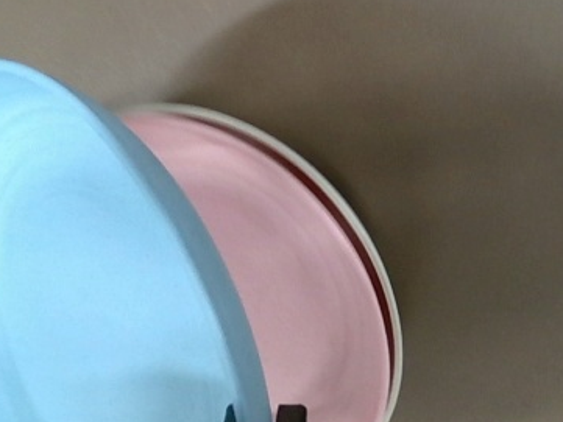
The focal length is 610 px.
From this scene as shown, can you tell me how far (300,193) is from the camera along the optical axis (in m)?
0.236

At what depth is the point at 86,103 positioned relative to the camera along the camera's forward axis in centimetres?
15.0

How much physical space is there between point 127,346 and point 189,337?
0.103 feet

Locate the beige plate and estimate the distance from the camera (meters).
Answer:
(392, 324), 0.234 meters

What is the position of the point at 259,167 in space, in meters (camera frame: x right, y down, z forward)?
(-0.008, -0.017, 0.239)

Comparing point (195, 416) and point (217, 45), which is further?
point (217, 45)

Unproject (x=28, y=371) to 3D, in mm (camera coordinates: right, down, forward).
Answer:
(-101, 64, 244)

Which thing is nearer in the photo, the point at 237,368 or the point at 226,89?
the point at 237,368

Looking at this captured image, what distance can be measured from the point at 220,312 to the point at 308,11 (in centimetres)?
14.9

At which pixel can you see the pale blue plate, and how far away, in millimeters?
(67,312), 226 millimeters

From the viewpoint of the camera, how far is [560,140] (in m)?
0.217

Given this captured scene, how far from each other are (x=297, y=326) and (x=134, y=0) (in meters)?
0.161

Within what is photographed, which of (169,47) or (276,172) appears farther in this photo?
(169,47)

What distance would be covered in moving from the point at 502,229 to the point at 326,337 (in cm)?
8.4

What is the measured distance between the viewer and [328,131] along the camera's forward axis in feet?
0.830

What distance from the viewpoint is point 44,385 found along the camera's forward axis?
24.1cm

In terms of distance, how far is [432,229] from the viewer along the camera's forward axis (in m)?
0.248

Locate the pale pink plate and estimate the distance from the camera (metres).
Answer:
[289, 295], 0.255 metres

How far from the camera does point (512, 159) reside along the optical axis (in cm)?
22.6

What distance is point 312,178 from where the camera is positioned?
0.237m
